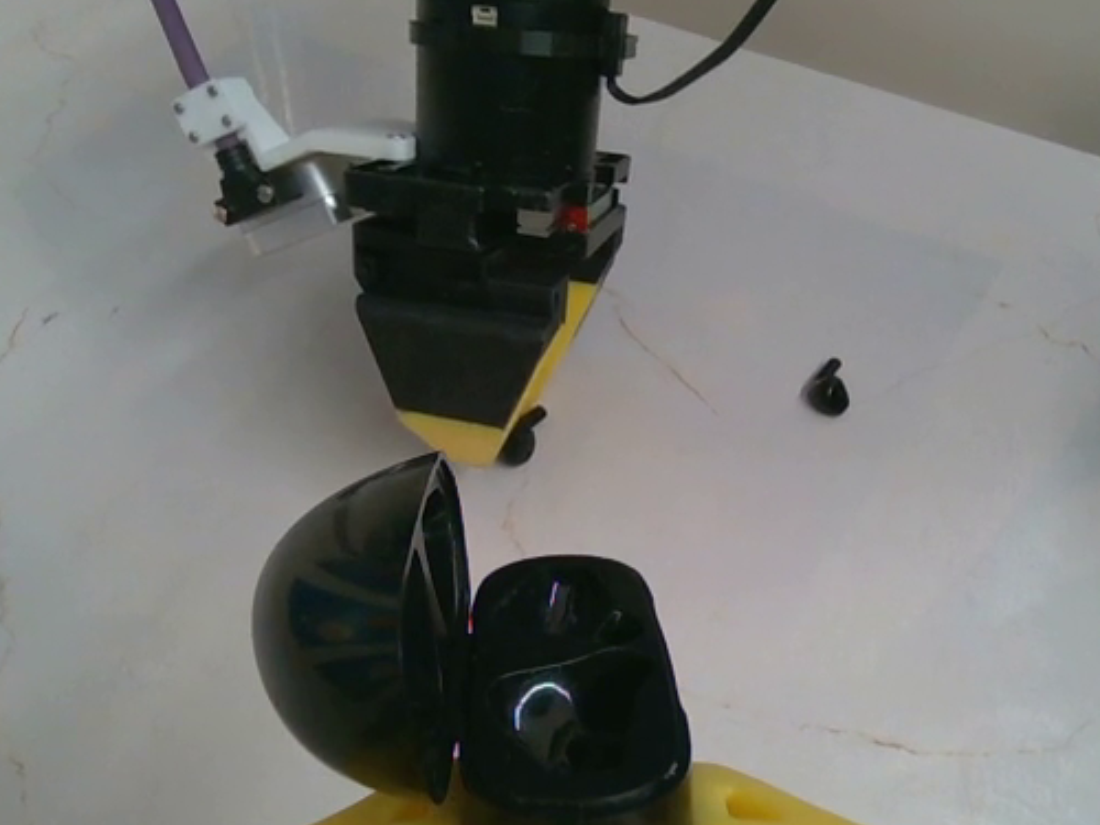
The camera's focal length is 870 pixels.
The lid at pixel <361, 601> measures 0.02 meters across.
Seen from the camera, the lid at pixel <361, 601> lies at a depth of 0.08 meters.
